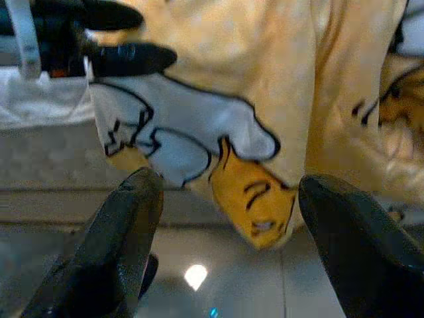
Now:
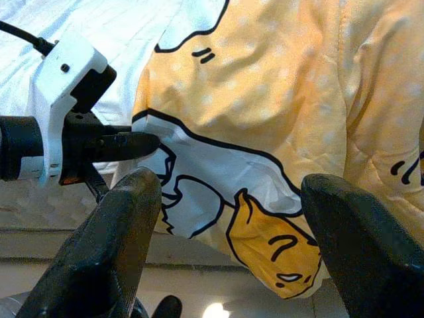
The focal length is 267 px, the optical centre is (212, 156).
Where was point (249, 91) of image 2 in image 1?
[215, 28]
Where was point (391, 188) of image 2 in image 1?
[351, 133]
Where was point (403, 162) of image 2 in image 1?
[364, 103]
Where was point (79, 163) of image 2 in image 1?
moved
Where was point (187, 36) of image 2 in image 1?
out of view
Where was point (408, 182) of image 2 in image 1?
[366, 125]
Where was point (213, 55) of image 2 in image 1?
out of view
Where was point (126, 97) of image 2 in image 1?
hidden
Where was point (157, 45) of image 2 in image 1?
out of view
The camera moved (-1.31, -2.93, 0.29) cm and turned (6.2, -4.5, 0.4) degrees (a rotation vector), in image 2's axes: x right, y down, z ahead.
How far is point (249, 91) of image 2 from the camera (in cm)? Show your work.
Match in image 1: (215, 28)
Lens distortion: small
Corrected for the turn = (215, 28) rotated by (-6.2, 4.5, -0.4) degrees = (235, 61)
Shift in y = 61 - 91 = -30 px
Pixels from centre = 61 - 156 = -95 px
Depth = (focal length * move down - pixels from centre * move ahead) / shift = (267 * (-2.93) - (-95) * 0.29) / (-30) = (-782.31 - (-27.55)) / (-30) = -754.76 / (-30) = 25.2 cm
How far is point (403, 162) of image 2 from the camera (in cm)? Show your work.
Match in image 1: (364, 103)
Lens distortion: small
Corrected for the turn = (364, 103) rotated by (-6.2, 4.5, -0.4) degrees = (390, 129)
Shift in y = 129 - 162 = -33 px
Pixels from centre = 129 - 156 = -27 px
Depth = (focal length * move down - pixels from centre * move ahead) / shift = (267 * (-2.93) - (-27) * 0.29) / (-33) = (-782.31 - (-7.83)) / (-33) = -774.48 / (-33) = 23.5 cm
